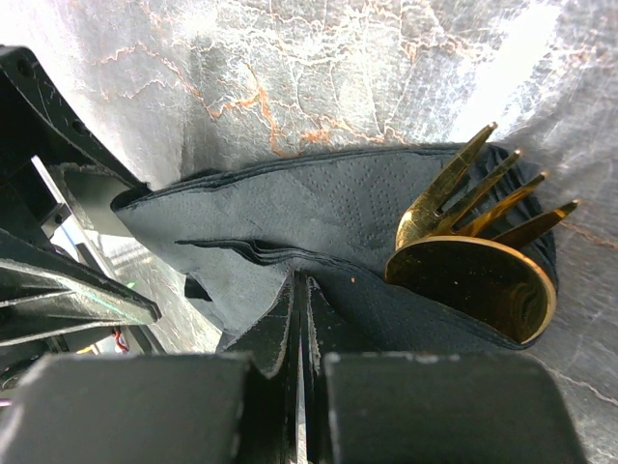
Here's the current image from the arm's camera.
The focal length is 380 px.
> Would a small rightward step of the gripper, as seen by the wrist camera, shrink its side-to-side gap to the gold utensil seen at (479, 275)?
A. no B. yes
B.
> To set a sponge in the opposite half of the image from the fork seen at (423, 219), should the robot put it in the left or right half?
A. right B. left
B.
